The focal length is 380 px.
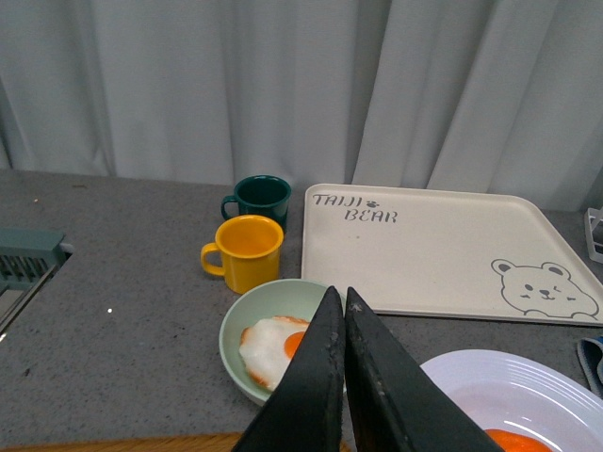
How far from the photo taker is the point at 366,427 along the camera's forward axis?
74 mm

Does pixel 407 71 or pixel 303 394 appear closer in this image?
pixel 303 394

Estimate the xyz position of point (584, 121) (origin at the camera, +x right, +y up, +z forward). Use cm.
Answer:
(41.0, 15.8, 53.8)

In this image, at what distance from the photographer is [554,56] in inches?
19.49

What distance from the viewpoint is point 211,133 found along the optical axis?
589 millimetres

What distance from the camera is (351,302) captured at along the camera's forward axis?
0.295 ft

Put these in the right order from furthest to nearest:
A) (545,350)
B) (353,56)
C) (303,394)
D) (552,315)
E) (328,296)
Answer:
(353,56)
(552,315)
(545,350)
(328,296)
(303,394)

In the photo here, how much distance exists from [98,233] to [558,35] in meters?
0.672

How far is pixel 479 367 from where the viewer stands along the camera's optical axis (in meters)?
0.351

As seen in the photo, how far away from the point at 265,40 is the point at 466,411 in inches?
19.61

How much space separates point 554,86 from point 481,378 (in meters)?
0.420

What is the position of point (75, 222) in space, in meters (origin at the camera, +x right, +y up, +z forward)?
(-0.331, 0.013, 0.550)

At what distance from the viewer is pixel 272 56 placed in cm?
52.0

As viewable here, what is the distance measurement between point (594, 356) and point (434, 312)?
0.539 feet

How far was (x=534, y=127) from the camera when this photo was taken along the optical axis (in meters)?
0.556

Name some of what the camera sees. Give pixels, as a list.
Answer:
- orange [518,441]

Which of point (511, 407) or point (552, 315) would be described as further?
point (552, 315)

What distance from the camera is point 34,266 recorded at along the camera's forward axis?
51.0 centimetres
